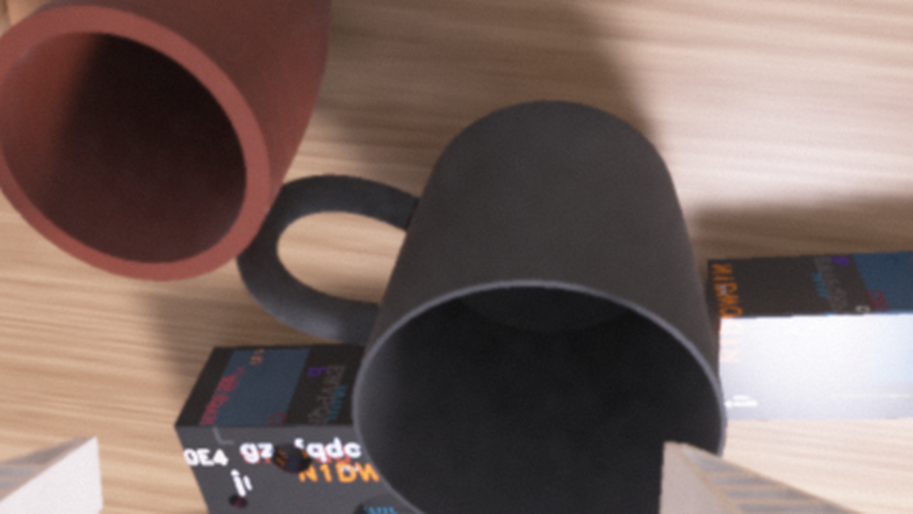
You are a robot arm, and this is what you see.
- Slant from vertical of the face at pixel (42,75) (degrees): 1
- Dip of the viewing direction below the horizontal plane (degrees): 56
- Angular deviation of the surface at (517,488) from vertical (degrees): 1
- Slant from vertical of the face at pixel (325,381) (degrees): 0
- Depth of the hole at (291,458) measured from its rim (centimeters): 0.7
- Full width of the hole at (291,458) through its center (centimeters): 1.3
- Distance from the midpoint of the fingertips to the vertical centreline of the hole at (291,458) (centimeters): 9.4
